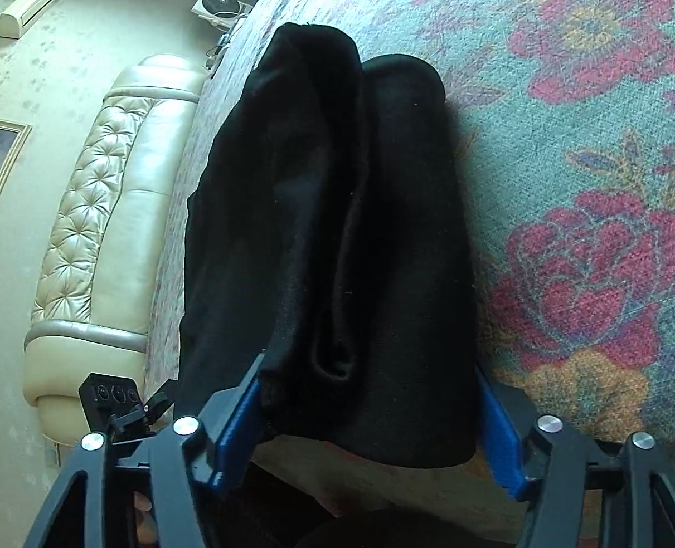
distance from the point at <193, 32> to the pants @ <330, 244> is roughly 121.1 in
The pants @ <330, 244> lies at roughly 4.5 in from the camera.
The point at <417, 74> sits 4.9 in from the camera.
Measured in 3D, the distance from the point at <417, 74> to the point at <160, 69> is 84.3 in.
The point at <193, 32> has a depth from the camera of 83.8 in.
